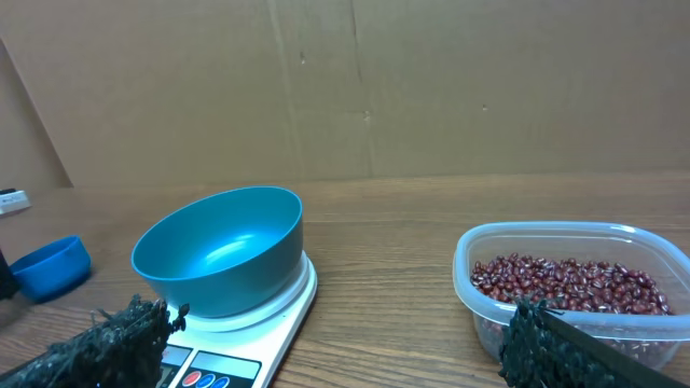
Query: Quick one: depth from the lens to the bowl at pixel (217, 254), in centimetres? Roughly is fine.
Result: It's roughly 41 centimetres from the lens.
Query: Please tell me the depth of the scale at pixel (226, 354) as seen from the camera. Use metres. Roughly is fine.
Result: The camera is 0.30 metres from the scale at pixel (226, 354).
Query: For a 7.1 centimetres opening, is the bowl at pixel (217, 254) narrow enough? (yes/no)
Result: no
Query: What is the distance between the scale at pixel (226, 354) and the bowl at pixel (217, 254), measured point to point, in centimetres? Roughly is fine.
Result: Looks like 13 centimetres.
